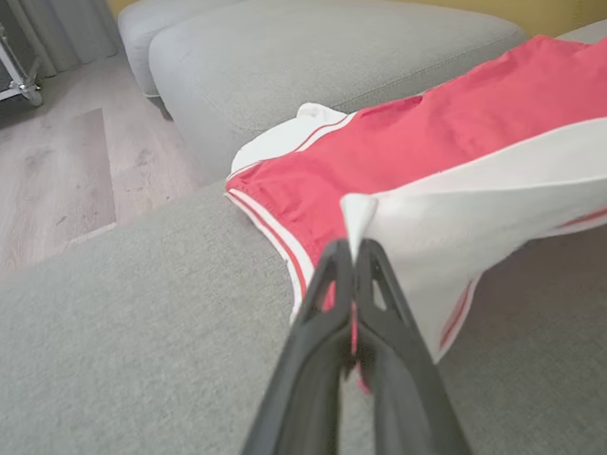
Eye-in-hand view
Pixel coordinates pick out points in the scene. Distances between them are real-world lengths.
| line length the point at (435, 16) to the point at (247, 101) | 39.2 centimeters |
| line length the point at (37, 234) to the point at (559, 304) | 137.1 centimeters |
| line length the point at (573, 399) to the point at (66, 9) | 368.0 centimeters |
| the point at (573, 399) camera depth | 17.8 centimeters |
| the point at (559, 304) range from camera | 21.1 centimeters |
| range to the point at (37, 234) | 128.7 centimeters |
